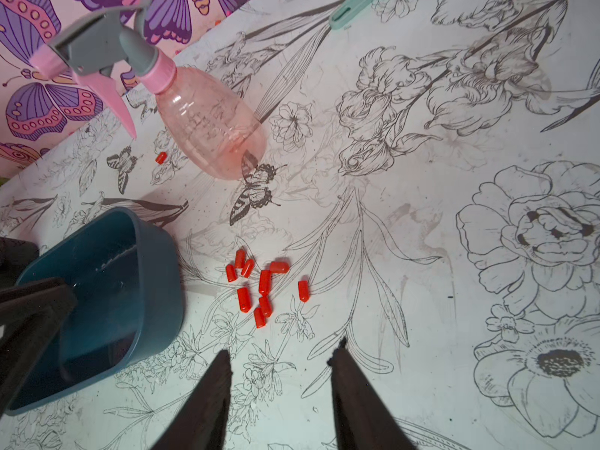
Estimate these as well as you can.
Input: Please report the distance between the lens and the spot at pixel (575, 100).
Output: Estimated at 210 millimetres.
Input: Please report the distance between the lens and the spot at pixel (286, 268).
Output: Estimated at 251 millimetres.
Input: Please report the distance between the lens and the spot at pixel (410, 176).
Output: Estimated at 238 millimetres.
